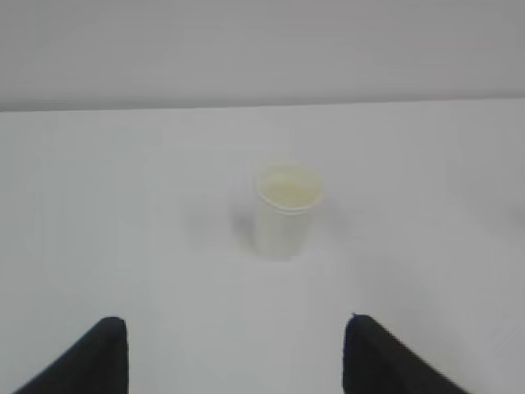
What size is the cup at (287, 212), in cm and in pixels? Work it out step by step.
Real size ≈ 9.9 cm
Endpoints: (287, 258), (289, 165)
Apparent size = √((289 − 287)² + (258 − 165)²) = 93 px
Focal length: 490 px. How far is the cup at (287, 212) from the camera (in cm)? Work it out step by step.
Depth = focal length × real size ÷ apparent size = 490 × 9.9 ÷ 93 = 52.2 cm
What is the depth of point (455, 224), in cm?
58.5
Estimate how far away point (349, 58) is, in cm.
74.6
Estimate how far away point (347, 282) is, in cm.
50.8
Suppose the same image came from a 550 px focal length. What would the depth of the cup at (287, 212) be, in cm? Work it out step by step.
Depth = focal length × real size ÷ apparent size = 550 × 9.9 ÷ 93 = 58.5 cm
